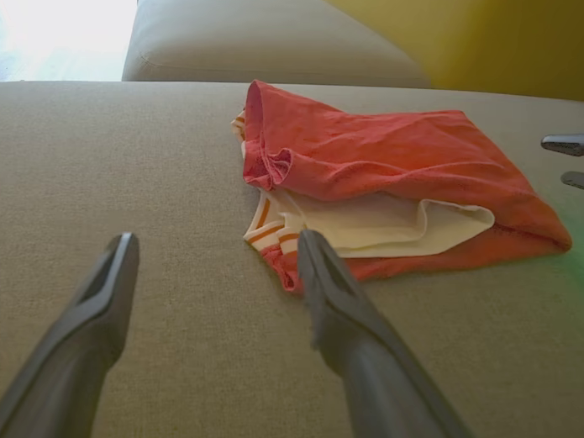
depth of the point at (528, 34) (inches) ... 30
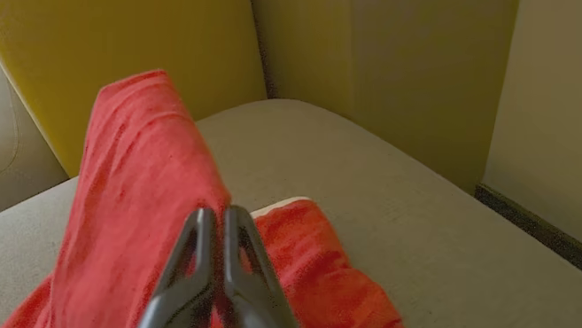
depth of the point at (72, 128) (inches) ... 20
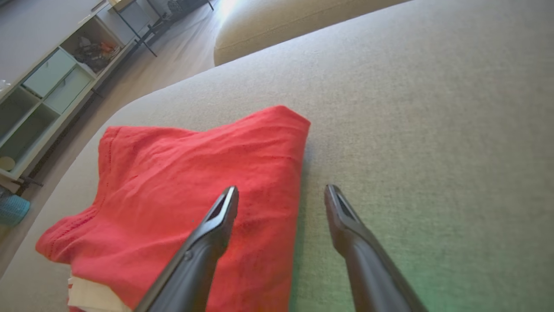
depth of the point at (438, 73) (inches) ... 6
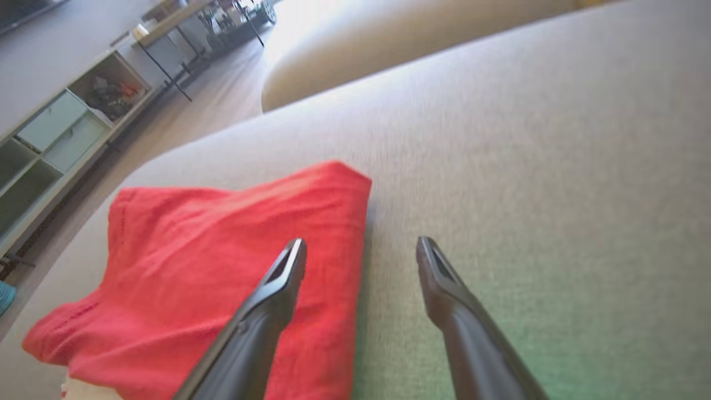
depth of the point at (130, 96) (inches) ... 81
